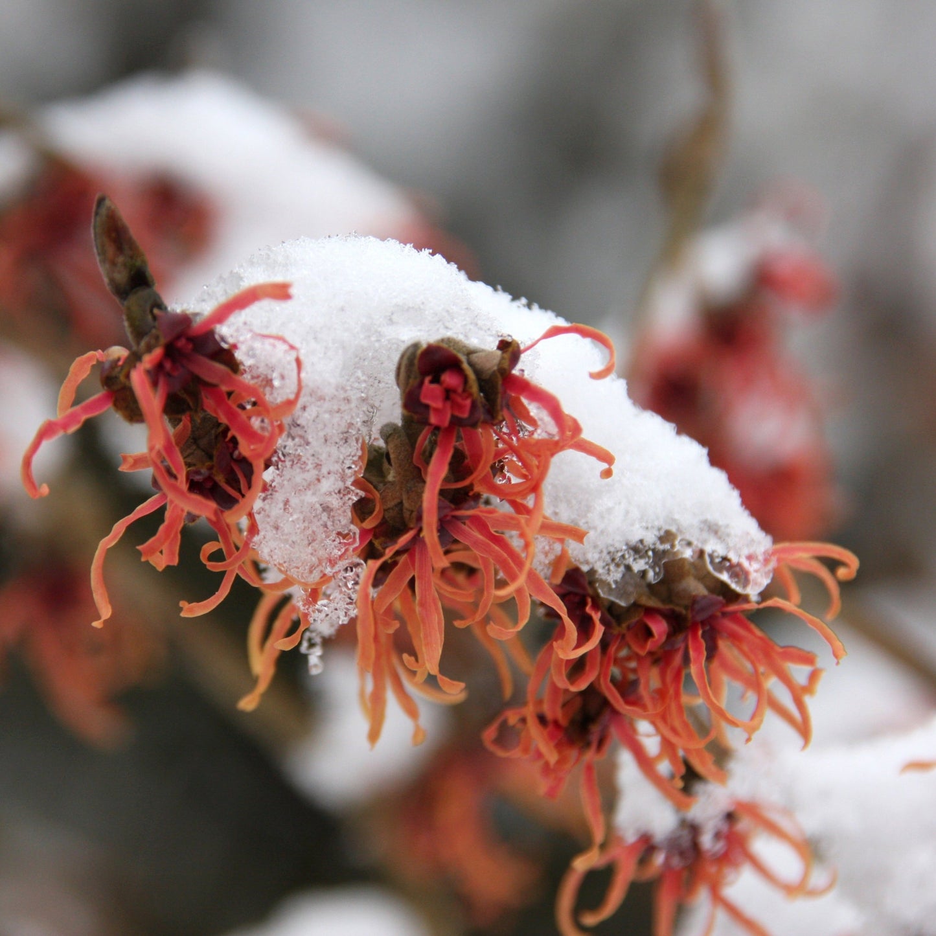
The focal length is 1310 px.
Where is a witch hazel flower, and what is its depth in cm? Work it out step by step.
Location: (176, 416)
Edges: (109, 199), (214, 604)
Size in the image = sqrt((214 - 109)^2 + (604 - 199)^2) = 418 px
Actual size ≈ 3.3 cm
Distance from the camera = focal length * actual size / size in the image = 1310 * 3.3 / 418 = 10.3 cm
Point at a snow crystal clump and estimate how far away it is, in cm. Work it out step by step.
Location: (366, 396)
Edges: (188, 307), (769, 541)
Size in the image = sqrt((769 - 188)^2 + (541 - 307)^2) = 626 px
Actual size ≈ 5.3 cm
Distance from the camera = focal length * actual size / size in the image = 1310 * 5.3 / 626 = 11.1 cm
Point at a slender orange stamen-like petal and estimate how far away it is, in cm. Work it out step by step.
Location: (433, 493)
Edges: (433, 566), (443, 428)
Size in the image = sqrt((443 - 433)^2 + (566 - 428)^2) = 138 px
Actual size ≈ 1.1 cm
Distance from the camera = focal length * actual size / size in the image = 1310 * 1.1 / 138 = 10.4 cm
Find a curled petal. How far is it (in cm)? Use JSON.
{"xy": [57, 431], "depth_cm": 10.4}
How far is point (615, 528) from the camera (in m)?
0.113
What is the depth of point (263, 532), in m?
0.111
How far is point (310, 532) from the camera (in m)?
0.110
